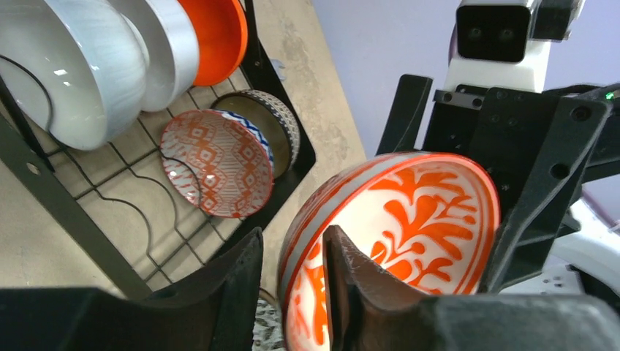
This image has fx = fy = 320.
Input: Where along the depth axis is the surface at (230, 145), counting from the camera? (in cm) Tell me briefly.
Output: The camera is separated from the surface at (230, 145) by 34.1 centimetres.
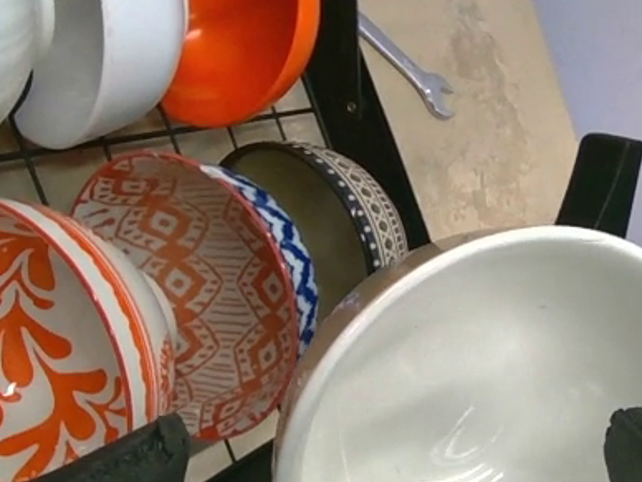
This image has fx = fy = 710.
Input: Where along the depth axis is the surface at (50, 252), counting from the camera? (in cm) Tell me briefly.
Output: The camera is separated from the surface at (50, 252) by 28.2 centimetres.
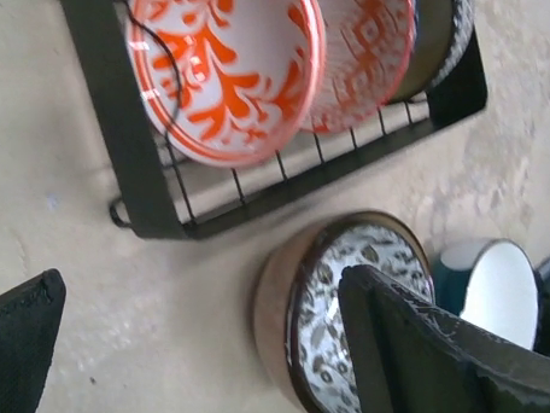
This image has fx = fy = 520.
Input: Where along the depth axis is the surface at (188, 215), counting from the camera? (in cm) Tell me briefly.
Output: The camera is separated from the surface at (188, 215) by 31.0 centimetres.
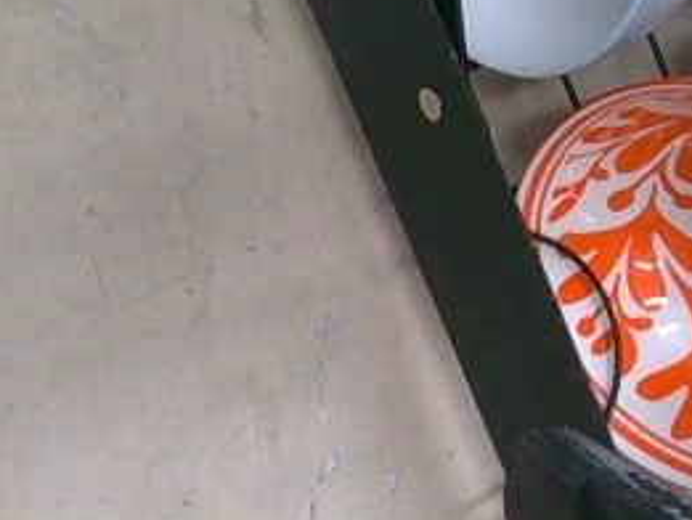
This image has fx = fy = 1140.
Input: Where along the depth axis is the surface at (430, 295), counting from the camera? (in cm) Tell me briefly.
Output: The camera is separated from the surface at (430, 295) by 33.6 centimetres.
